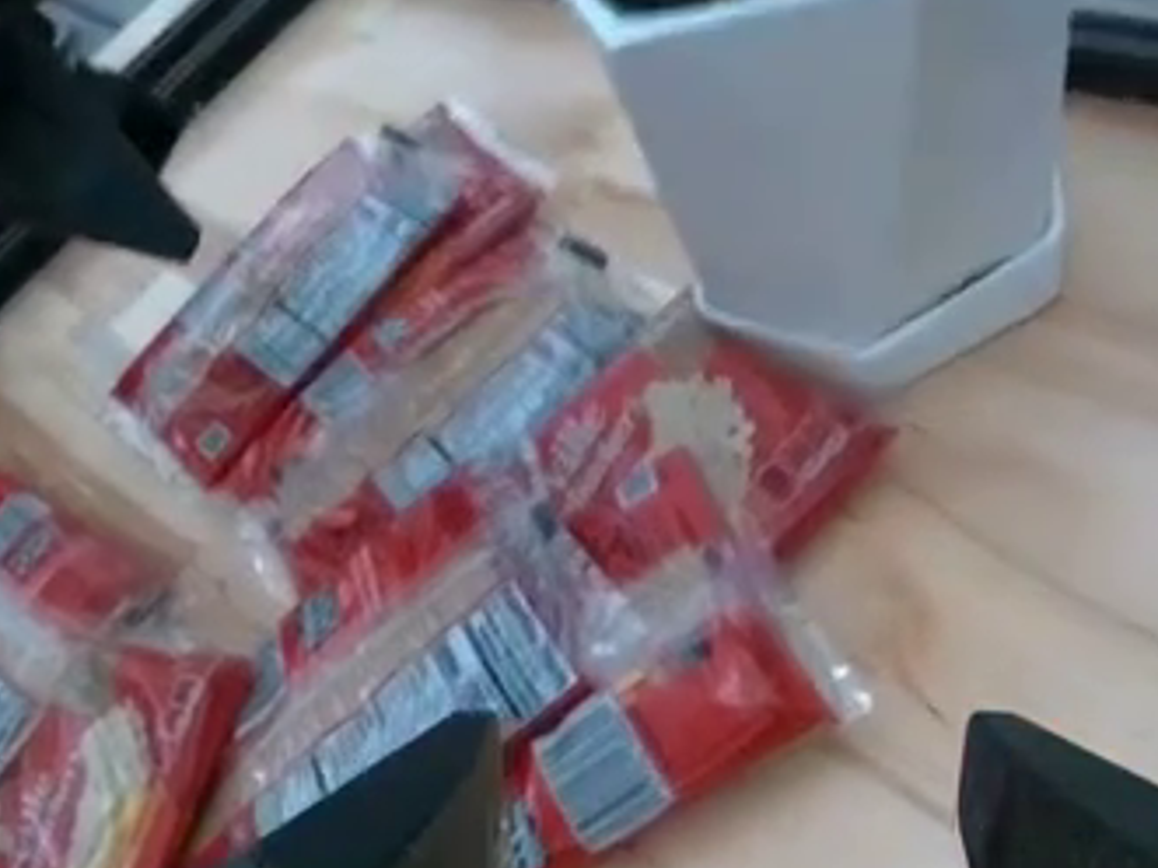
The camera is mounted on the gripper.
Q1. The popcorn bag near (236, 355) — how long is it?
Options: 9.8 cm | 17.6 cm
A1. 17.6 cm

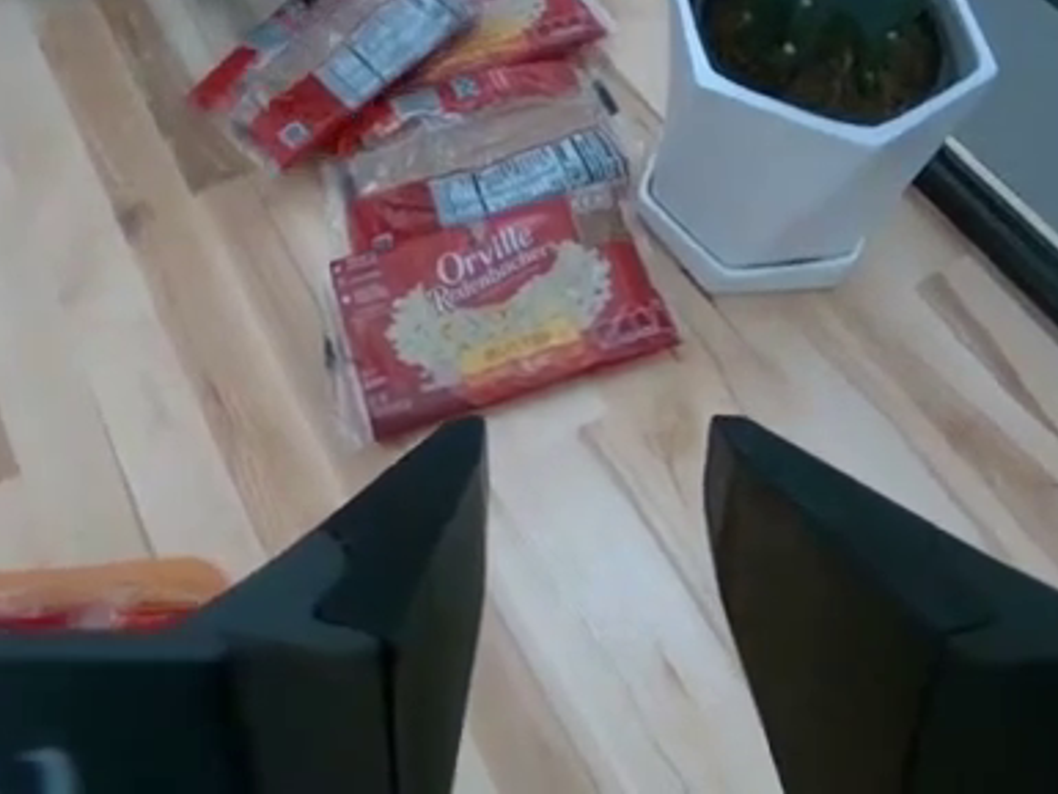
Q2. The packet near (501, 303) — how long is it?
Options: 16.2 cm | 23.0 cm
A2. 16.2 cm

